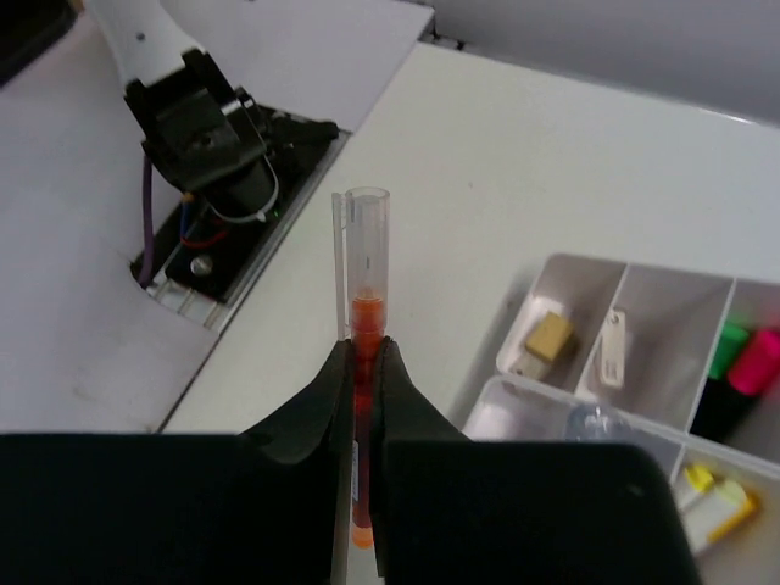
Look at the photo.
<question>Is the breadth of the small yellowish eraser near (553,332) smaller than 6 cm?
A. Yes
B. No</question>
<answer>A. Yes</answer>
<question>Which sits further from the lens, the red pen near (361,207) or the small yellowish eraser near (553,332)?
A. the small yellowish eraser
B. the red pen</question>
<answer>A. the small yellowish eraser</answer>
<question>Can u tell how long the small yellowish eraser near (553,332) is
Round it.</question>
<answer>3 cm</answer>
